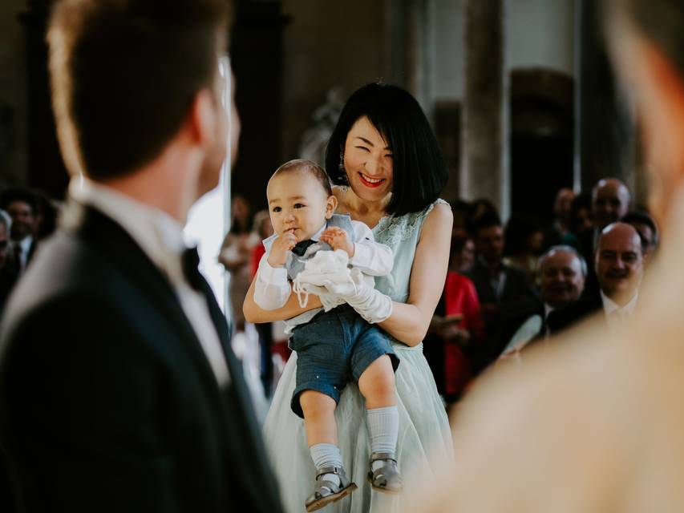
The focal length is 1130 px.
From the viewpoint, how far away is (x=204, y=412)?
148cm

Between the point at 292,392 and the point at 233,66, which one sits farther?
the point at 233,66

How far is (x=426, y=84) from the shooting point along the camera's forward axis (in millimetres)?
20684

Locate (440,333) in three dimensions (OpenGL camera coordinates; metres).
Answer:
(0.58, -0.46, -6.67)

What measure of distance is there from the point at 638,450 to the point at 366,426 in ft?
7.28

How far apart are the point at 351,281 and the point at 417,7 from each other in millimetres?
18321

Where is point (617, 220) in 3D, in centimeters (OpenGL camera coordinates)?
(183, 24, -754)

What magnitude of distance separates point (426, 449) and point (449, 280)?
3.65 meters

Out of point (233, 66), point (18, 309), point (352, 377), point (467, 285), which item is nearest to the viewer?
point (18, 309)

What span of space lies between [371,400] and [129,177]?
1.77 m

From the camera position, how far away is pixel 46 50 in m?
20.8

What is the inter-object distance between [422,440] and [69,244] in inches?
80.8

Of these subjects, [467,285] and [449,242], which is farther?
[467,285]

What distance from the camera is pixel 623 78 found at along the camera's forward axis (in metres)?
1.40

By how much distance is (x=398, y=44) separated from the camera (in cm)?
2174

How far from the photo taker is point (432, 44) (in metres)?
21.4

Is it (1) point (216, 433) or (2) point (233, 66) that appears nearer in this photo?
(1) point (216, 433)

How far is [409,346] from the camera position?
3449 mm

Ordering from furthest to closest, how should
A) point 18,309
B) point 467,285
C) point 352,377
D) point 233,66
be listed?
point 233,66 > point 467,285 > point 352,377 > point 18,309

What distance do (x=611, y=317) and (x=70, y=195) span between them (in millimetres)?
4415

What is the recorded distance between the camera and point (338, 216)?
3.40 m

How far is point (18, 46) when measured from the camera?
71.5ft

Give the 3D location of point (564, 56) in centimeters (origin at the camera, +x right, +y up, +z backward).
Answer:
(433, 390, -2205)
